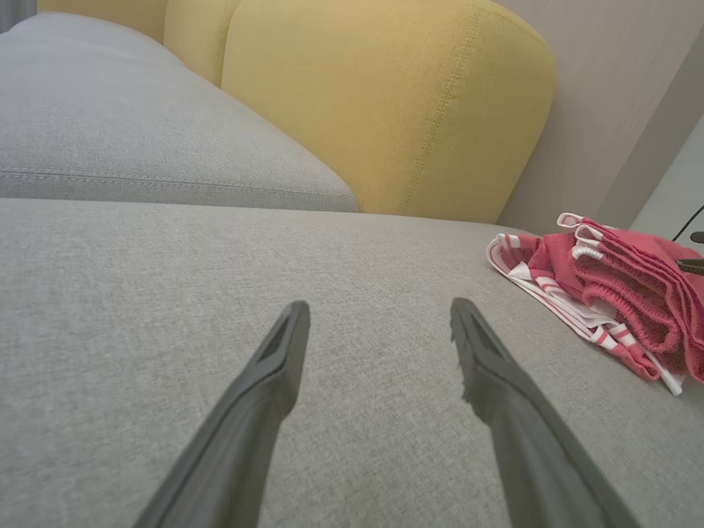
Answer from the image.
Input: the depth at the garment seen at (641, 309)? Answer in inches.
Output: 9.8
Input: Which one is deeper in the image, pixel (344, 97) or pixel (649, 353)?
Output: pixel (344, 97)
Input: From where this photo was taken, how far away is pixel (228, 67)? Answer in inches.
Output: 45.5
Input: So how far away from us is pixel (651, 79) in this picture? Answer in inches.
Output: 19.7
